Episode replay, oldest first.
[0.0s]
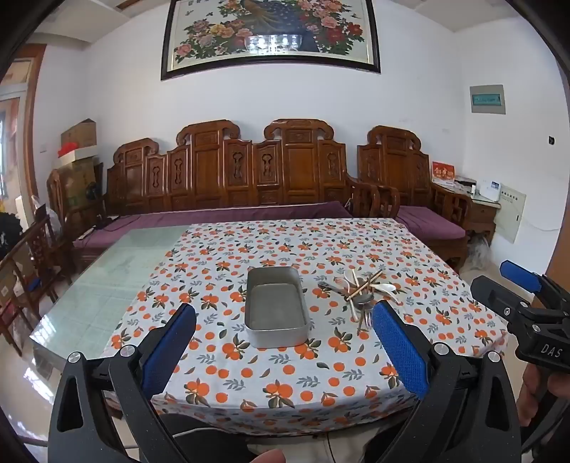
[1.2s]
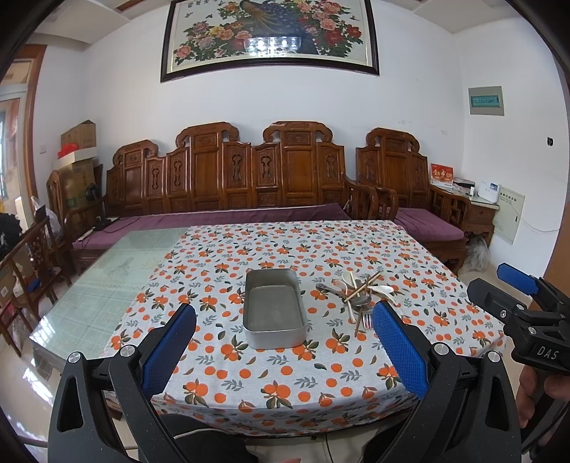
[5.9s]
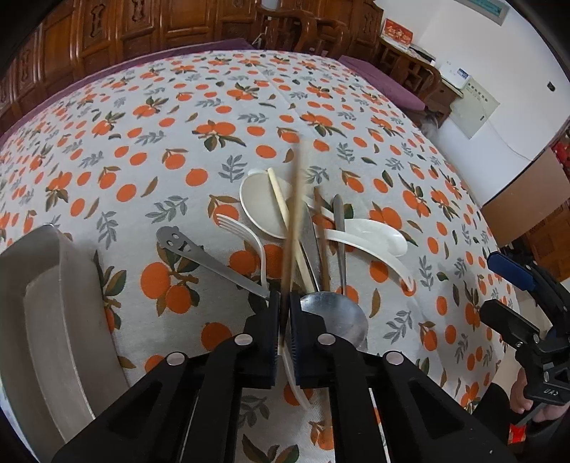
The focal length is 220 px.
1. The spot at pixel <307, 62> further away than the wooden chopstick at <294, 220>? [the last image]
yes
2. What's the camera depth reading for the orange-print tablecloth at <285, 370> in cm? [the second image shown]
roughly 34.5 cm
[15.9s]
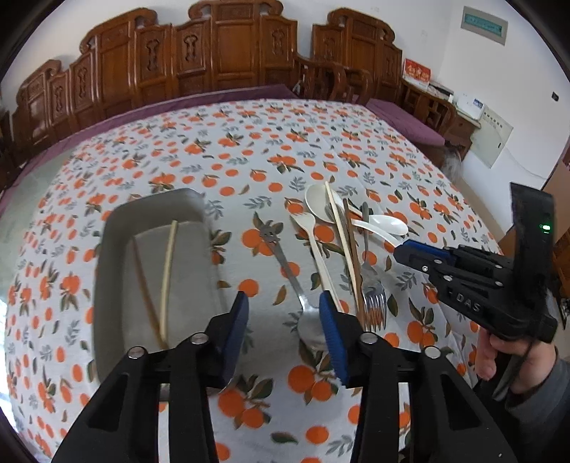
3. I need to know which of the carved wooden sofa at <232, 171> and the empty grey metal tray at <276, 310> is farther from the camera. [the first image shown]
the carved wooden sofa
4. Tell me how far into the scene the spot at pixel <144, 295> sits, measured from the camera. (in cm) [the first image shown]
roughly 51.1 cm
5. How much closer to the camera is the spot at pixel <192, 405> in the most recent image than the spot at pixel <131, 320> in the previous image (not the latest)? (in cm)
7.5 cm
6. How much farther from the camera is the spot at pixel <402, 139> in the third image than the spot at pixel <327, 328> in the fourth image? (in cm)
20.8 cm
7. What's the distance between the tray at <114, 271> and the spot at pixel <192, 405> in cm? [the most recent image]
roughly 21.8 cm
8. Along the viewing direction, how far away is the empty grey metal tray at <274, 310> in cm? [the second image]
roughly 49.0 cm
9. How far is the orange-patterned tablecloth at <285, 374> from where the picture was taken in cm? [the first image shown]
roughly 33.3 cm
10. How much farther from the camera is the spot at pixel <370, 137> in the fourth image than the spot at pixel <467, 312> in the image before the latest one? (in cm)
29.4 cm
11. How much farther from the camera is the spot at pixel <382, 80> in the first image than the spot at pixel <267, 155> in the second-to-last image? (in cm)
111.3 cm
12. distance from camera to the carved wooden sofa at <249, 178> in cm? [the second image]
roughly 157.3 cm
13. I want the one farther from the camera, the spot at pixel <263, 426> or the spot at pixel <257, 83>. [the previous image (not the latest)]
the spot at pixel <257, 83>
